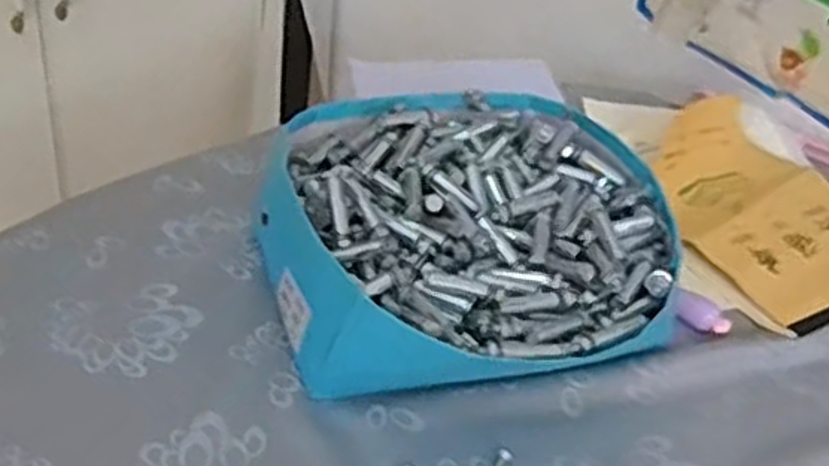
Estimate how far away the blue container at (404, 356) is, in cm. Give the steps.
Endpoints: (254, 241), (679, 241)
Real size ~ 31.6 cm
Apparent size = 679 - 254 = 425 px
Focal length ~ 930 px
Distance = focal length * real size / apparent size = 930 * 31.6 / 425 = 69.1 cm
